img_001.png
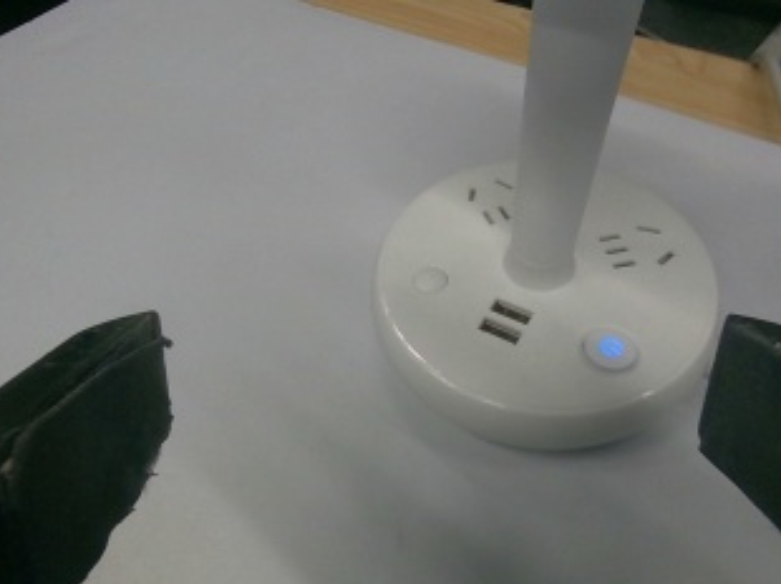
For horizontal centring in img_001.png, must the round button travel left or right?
left
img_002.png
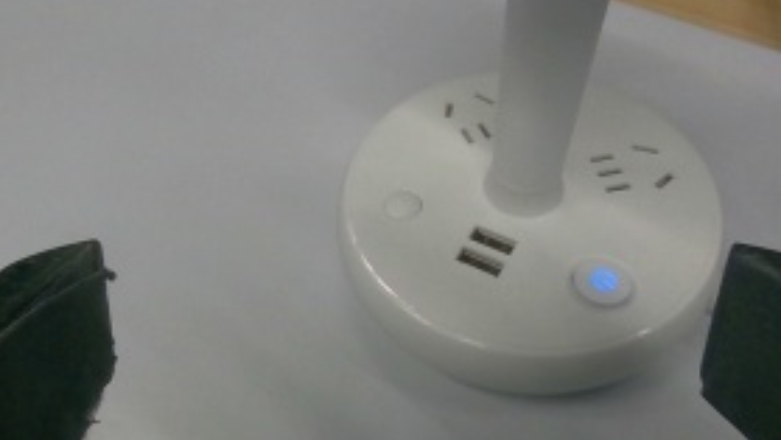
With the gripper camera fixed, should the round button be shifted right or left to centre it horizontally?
left
